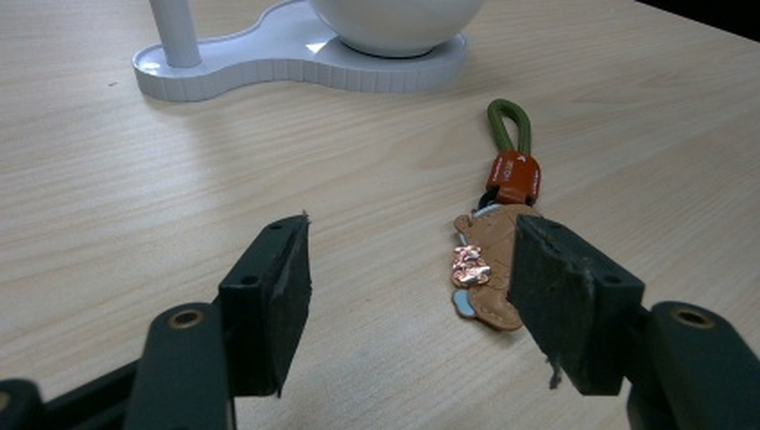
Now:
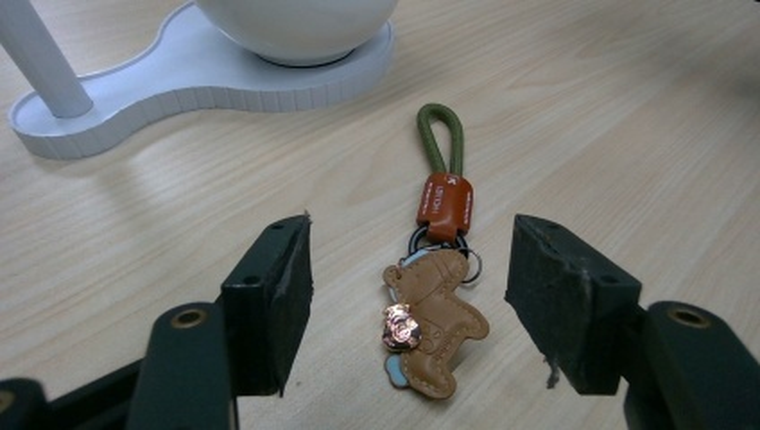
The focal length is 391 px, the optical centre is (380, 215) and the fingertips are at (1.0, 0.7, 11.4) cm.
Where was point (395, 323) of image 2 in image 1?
[465, 261]
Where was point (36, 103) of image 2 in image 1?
[157, 53]
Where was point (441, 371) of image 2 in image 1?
[510, 306]
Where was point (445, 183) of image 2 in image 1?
[515, 159]
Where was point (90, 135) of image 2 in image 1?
[197, 82]
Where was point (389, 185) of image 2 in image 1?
[460, 159]
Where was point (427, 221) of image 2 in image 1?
[497, 186]
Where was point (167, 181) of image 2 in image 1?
[255, 129]
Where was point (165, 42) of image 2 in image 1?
[266, 25]
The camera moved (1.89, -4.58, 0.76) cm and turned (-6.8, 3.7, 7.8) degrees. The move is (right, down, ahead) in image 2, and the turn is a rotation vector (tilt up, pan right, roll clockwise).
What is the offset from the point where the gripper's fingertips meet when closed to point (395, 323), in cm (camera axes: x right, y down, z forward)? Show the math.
In image 1: (465, 261)
Lens distortion: small
Without the rotation = (465, 261) rotated by (6.8, -3.7, -7.8) degrees = (441, 204)
Disparity in y = 204 − 323 = -119 px
Pixels from centre = 204 − 215 = -11 px
Depth = (focal length × move down − pixels from centre × move ahead) ÷ disparity = (391 × (-4.58) − (-11) × 0.76) ÷ (-119) = (-1790.78 − (-8.36)) ÷ (-119) = -1782.42 ÷ (-119) = 15.0 cm
Right of the camera = (x − centre x) × depth ÷ focal length = (395 − 380) × 15.0 ÷ 391 = 0.6 cm
Down from the camera = (y − centre y) × depth ÷ focal length = (323 − 215) × 15.0 ÷ 391 = 4.1 cm
From the fingertips = (right, down, depth) − fingertips = (0.6, 4.1, 15.0) − (1.0, 0.7, 11.4) = (-0.4, 3.4, 3.6) cm
Would closing now pinch that exact spot? no
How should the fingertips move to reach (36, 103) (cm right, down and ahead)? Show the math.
In image 1: (157, 53)
Lens distortion: small
Without the rotation = (157, 53) rotated by (6.8, -3.7, -7.8) degrees = (83, 25)
Disparity in y = 25 − 103 = -78 px
Pixels from centre = 25 − 215 = -190 px
Depth = (focal length × move down − pixels from centre × move ahead) ÷ disparity = (391 × (-4.58) − (-190) × 0.76) ÷ (-78) = (-1790.78 − (-144.4)) ÷ (-78) = -1646.38 ÷ (-78) = 21.1 cm
Right of the camera ≈ -18.7 cm
Down from the camera ≈ -6.2 cm
From the fingertips = (right, down, depth) − fingertips = (-18.7, -6.2, 21.1) − (1.0, 0.7, 11.4) = (-19.7, -6.9, 9.7) cm
Would closing now pinch that exact spot? no
